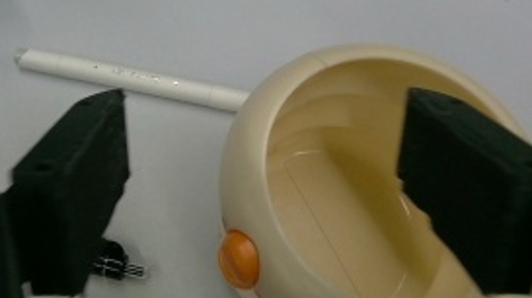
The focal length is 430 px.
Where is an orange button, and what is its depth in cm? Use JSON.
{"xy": [238, 250], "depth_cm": 11.9}
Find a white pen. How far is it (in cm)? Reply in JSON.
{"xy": [80, 69], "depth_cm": 24.5}
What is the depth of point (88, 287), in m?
0.196
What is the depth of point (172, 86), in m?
0.240
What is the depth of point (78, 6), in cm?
27.8
